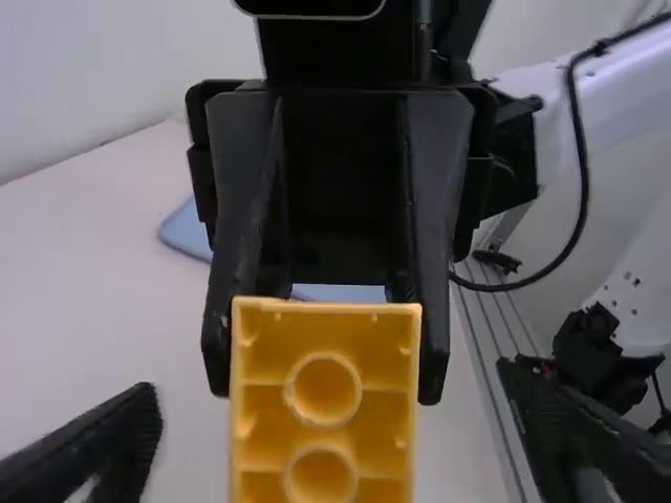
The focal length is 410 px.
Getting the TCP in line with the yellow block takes 3 millimetres to the left and 28 millimetres up.
